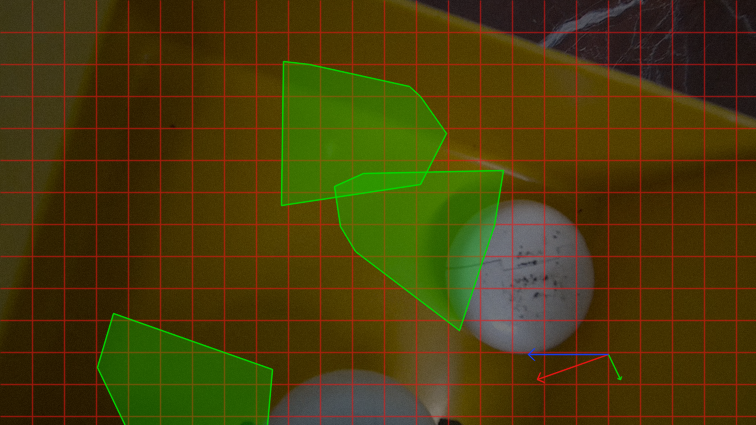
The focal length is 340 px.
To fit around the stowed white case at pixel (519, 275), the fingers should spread 47mm.
